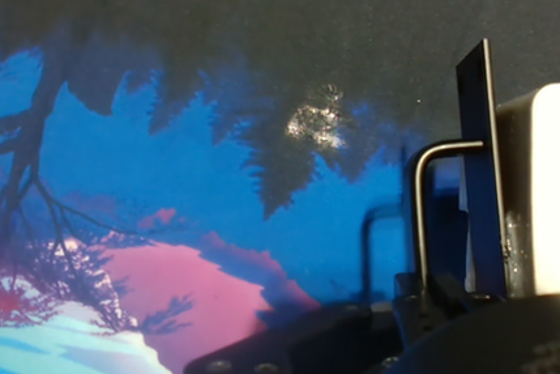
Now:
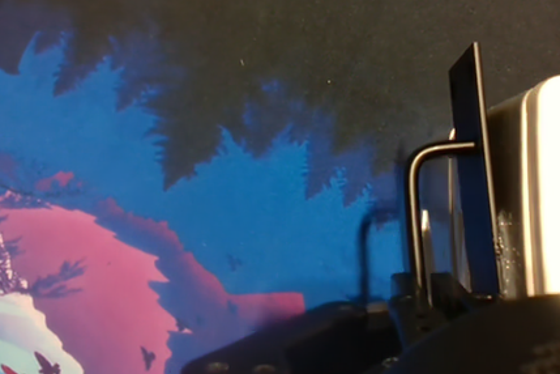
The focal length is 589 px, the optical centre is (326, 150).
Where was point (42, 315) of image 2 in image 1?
[154, 352]
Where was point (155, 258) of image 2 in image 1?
[261, 288]
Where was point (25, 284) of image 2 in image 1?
[135, 322]
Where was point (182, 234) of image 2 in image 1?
[284, 263]
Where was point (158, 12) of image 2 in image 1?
[244, 43]
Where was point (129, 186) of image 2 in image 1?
[229, 218]
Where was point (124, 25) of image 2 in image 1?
[212, 58]
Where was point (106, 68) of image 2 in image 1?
[199, 103]
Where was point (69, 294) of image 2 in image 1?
[179, 329]
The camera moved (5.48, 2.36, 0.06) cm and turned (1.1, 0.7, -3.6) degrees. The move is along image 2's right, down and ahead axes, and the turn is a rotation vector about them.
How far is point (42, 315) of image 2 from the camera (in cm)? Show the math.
Match in image 1: (154, 352)
Lens distortion: small
Without the rotation = (154, 352) rotated by (-1.1, -0.7, 3.6) degrees = (132, 354)
Disparity in x = 132 - 42 = 90 px
Pixels from centre = 132 - 326 = -194 px
Depth = (focal length * move right - pixels from centre * move ahead) / disparity = (589 * 5.48 - (-194) * 0.06) / 90 = (3227.72 - (-11.64)) / 90 = 3239.36 / 90 = 36.0 cm
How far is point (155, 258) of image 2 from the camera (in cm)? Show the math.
Match in image 1: (261, 288)
Lens distortion: small
Without the rotation = (261, 288) rotated by (-1.1, -0.7, 3.6) degrees = (244, 296)
Disparity in x = 244 - 155 = 89 px
Pixels from centre = 244 - 326 = -82 px
Depth = (focal length * move right - pixels from centre * move ahead) / disparity = (589 * 5.48 - (-82) * 0.06) / 89 = (3227.72 - (-4.92)) / 89 = 3232.64 / 89 = 36.3 cm
